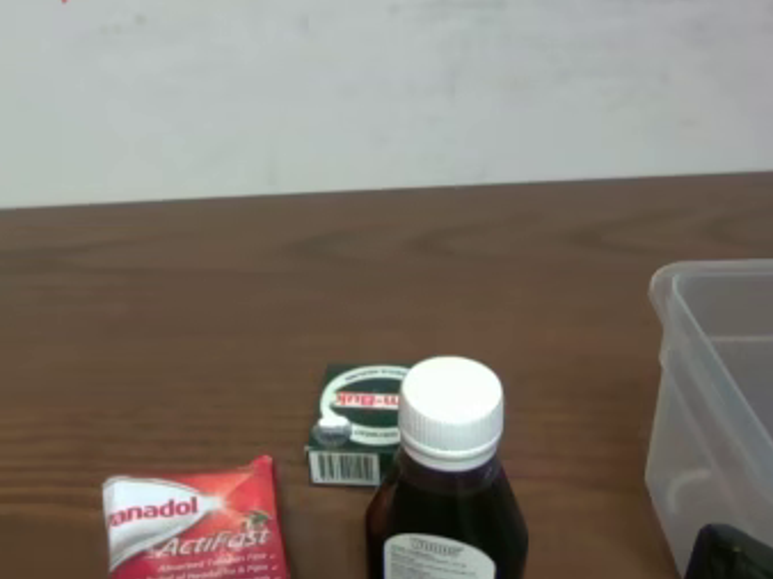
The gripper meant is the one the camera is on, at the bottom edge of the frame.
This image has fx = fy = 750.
The sideways and vertical offset from the gripper's axis to the red Panadol pack is 1.6 inches to the left and 4.8 inches down.
Taken left-right from the claw, the white cap is located 1.5 inches to the right.
The left/right gap between the gripper fingers and the small green box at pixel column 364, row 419 measures 0.9 inches to the right.
The along-axis distance from the fingertips to the red Panadol pack works out to 4.5 inches.
